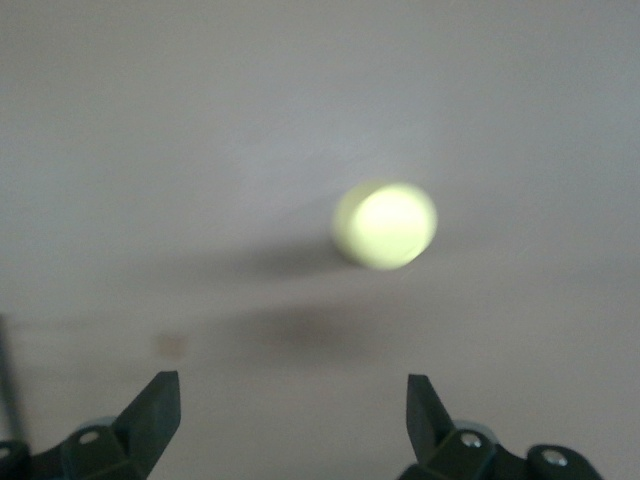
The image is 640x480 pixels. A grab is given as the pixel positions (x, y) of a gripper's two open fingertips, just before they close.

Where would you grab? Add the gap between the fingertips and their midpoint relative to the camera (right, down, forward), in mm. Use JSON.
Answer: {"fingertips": [[364, 274], [401, 177]], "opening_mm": 82, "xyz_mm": [48, -12, 306]}

